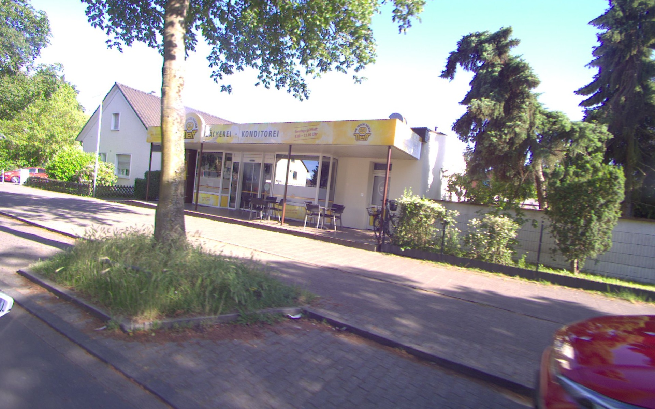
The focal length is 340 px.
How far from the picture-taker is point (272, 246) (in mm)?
8491

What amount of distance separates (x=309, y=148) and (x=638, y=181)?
33.3 ft

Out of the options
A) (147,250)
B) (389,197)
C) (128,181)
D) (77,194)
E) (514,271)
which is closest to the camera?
(147,250)

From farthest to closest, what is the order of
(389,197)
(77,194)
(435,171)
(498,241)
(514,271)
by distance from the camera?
(77,194) > (435,171) > (389,197) > (498,241) > (514,271)

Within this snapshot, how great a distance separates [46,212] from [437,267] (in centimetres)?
1193

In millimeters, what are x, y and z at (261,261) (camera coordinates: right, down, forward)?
(-1356, 922, 6735)

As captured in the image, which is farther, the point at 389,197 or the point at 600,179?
the point at 389,197

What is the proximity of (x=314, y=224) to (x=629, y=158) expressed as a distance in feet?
32.6

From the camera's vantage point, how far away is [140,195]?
17.6 m

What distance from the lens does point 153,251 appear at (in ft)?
16.3

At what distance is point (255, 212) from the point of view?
14.9m

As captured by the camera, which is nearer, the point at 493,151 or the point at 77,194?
the point at 493,151

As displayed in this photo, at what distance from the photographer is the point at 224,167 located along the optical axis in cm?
1554

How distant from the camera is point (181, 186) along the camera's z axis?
5051mm

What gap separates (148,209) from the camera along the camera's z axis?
14560 mm

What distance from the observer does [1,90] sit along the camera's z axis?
15085 millimetres

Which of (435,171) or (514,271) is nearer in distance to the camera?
(514,271)

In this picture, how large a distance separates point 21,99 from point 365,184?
20.2m

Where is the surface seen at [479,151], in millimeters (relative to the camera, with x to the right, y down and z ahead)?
(4510, -1802, 10102)

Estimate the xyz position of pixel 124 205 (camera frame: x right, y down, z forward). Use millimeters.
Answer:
(-9285, -346, 15285)

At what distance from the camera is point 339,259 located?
305 inches

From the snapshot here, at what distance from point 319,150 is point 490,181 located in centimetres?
596

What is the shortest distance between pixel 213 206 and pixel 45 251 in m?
9.42
